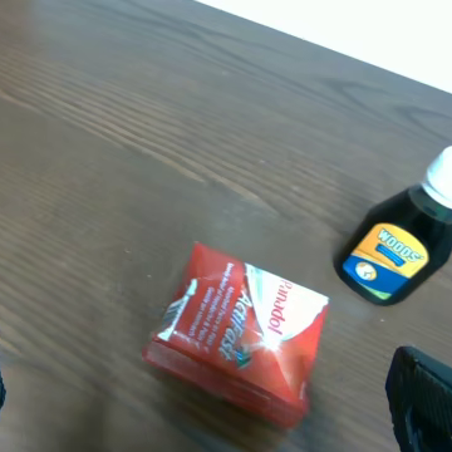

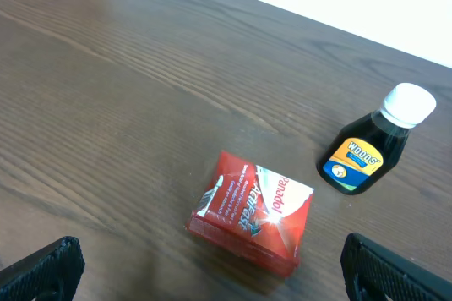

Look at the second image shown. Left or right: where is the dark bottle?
right
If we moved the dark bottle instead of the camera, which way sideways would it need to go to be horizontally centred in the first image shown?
left
